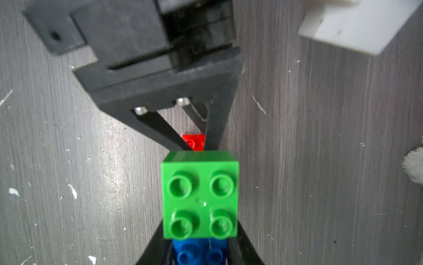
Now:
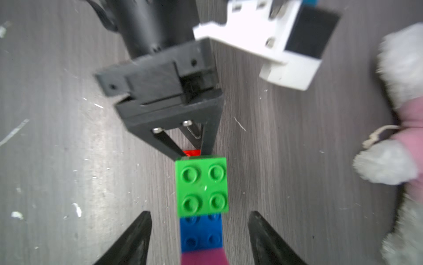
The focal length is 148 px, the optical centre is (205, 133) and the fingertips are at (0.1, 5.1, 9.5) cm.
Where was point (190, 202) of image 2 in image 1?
[182, 222]
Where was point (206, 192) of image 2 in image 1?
[205, 209]
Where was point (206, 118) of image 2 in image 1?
[211, 95]
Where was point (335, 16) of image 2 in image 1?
out of view
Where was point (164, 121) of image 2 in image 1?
[148, 97]
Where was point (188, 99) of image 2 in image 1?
[184, 63]
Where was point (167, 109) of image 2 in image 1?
[149, 79]
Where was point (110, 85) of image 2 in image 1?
[51, 33]
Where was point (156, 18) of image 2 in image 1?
out of view
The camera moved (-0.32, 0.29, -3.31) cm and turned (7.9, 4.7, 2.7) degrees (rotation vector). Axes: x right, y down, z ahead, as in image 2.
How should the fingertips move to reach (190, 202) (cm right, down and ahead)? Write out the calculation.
Same point in image 1: (182, 222)
Lens distortion: small
Without the rotation = (182, 222) rotated by (-7.9, -4.7, -2.7) degrees = (172, 256)
Disparity in y = 256 − 202 = 54 px
Pixels from centre = 256 − 133 = 123 px
Depth = (focal length × move down − pixels from centre × move ahead) / disparity = (148 × 0.29 − 123 × (-3.31)) / 54 = (42.92 − (-407.13)) / 54 = 450.05 / 54 = 8.3 cm
Right of the camera ≈ -0.8 cm
Down from the camera ≈ 3.6 cm
From the fingertips = (right, down, depth) − fingertips = (-0.8, 3.6, 8.3) − (0.1, 5.1, 9.5) = (-0.9, -1.5, -1.2) cm
Between the fingers? no
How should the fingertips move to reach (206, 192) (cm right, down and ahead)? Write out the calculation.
Same point in image 1: (205, 209)
Lens distortion: small
Without the rotation = (205, 209) rotated by (-7.9, -4.7, -2.7) degrees = (197, 237)
Disparity in y = 237 − 192 = 45 px
Pixels from centre = 237 − 133 = 104 px
Depth = (focal length × move down − pixels from centre × move ahead) / disparity = (148 × 0.29 − 104 × (-3.31)) / 45 = (42.92 − (-344.24)) / 45 = 387.16 / 45 = 8.6 cm
Right of the camera ≈ 0.1 cm
Down from the camera ≈ 3.2 cm
From the fingertips = (right, down, depth) − fingertips = (0.1, 3.2, 8.6) − (0.1, 5.1, 9.5) = (0.0, -1.9, -0.9) cm
Between the fingers? no
